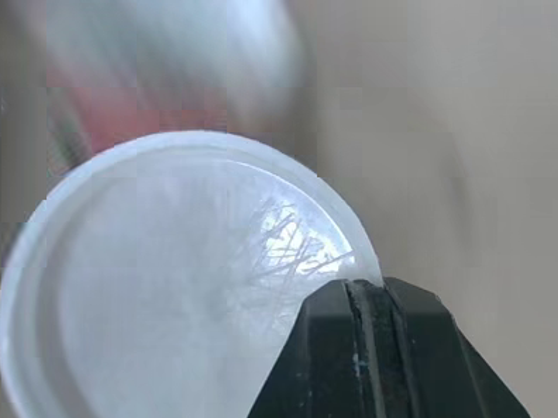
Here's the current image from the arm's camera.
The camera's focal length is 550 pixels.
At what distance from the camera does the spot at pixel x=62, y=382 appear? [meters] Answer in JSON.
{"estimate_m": 0.102}
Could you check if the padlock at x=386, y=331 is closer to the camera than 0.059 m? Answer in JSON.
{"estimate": null}
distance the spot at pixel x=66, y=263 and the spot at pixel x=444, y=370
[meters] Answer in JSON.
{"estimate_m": 0.074}
